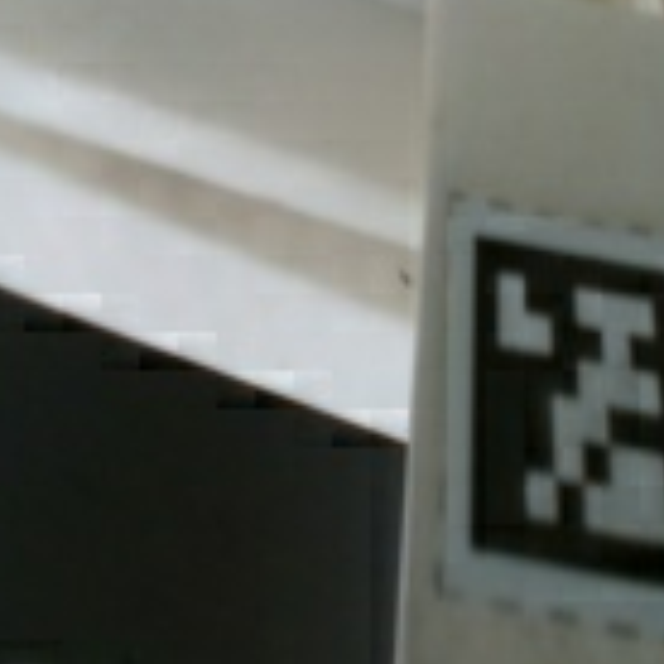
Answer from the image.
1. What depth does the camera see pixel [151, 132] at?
12.3 centimetres
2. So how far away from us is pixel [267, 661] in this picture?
26.8 centimetres
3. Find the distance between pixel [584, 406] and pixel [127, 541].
19.1 centimetres
